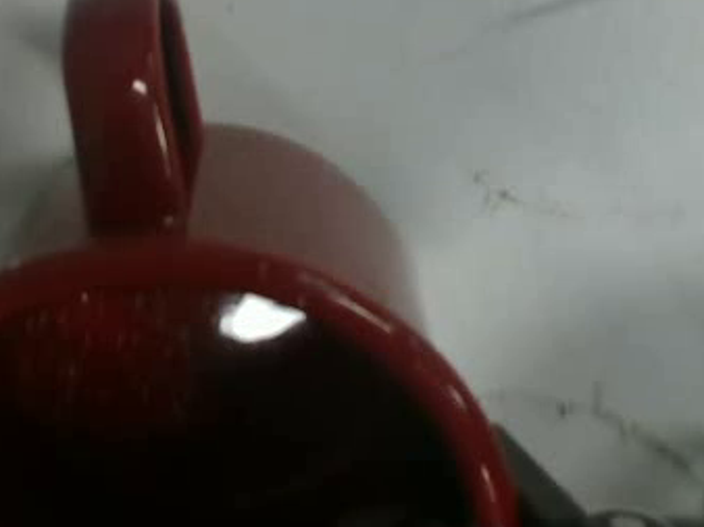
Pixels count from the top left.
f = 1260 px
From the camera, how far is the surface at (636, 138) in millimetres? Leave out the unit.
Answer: 257
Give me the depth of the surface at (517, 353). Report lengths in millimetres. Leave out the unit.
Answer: 270
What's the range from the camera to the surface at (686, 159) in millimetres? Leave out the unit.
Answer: 258
